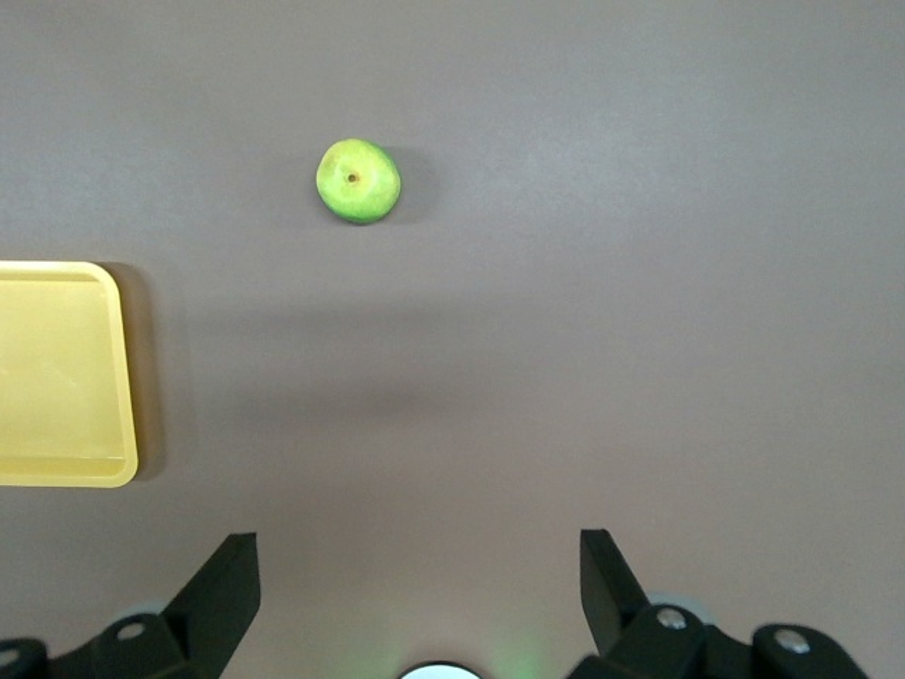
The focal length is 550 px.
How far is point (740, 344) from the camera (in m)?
0.602
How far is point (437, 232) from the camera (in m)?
0.592
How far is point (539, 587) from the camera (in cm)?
67.2
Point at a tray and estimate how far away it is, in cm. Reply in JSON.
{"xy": [67, 427], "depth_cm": 65.3}
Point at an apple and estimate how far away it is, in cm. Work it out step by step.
Position in the image: (359, 183)
Endpoints: (320, 161), (396, 199)
Span in the image = √((396 - 320)² + (199 - 161)²) = 85 px
True span ≈ 8.0 cm
Depth = focal length × true span / span in the image = 550 × 8.0 / 85 = 51.8 cm
